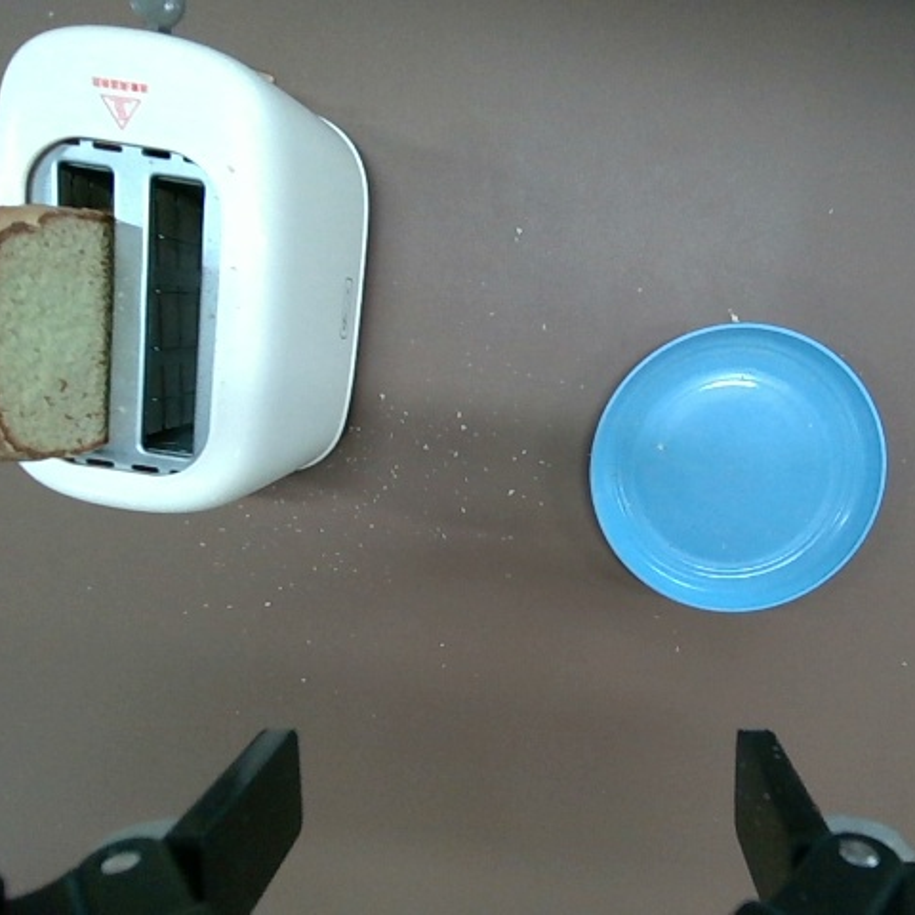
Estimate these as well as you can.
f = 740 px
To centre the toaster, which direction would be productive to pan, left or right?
left
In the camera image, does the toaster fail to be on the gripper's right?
yes
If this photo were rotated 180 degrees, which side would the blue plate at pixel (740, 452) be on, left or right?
left
